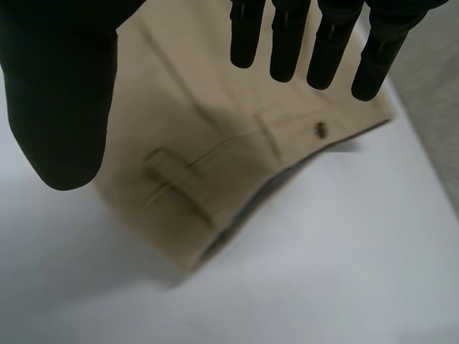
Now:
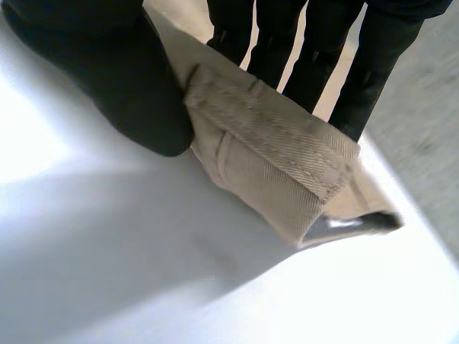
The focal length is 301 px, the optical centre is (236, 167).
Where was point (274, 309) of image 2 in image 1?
[299, 242]
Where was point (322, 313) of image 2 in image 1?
[337, 259]
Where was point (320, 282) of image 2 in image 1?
[341, 239]
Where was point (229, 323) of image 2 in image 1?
[265, 238]
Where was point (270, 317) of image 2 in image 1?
[295, 246]
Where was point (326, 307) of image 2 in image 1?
[341, 257]
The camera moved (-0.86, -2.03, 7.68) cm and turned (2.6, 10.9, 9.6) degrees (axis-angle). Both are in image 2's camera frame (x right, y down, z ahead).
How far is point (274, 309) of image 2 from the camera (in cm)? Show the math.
Match in image 1: (299, 242)
Lens distortion: small
With the camera's turn undone = (299, 242) rotated by (-2.6, -10.9, -9.6) degrees = (254, 248)
Parallax in y = 248 − 309 = -61 px
Pixels from centre = 248 − 167 = 81 px
Depth = (focal length × move down − pixels from centre × move ahead) ÷ parallax = (301 × (-2.03) − 81 × 7.68) ÷ (-61) = (-611.03 − 622.08) ÷ (-61) = -1233.11 ÷ (-61) = 20.2 cm
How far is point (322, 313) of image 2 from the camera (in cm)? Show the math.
Match in image 1: (337, 259)
Lens distortion: small
With the camera's turn undone = (337, 259) rotated by (-2.6, -10.9, -9.6) degrees = (292, 256)
Parallax in y = 256 − 313 = -57 px
Pixels from centre = 256 − 167 = 89 px
Depth = (focal length × move down − pixels from centre × move ahead) ÷ parallax = (301 × (-2.03) − 89 × 7.68) ÷ (-57) = (-611.03 − 683.52) ÷ (-57) = -1294.55 ÷ (-57) = 22.7 cm
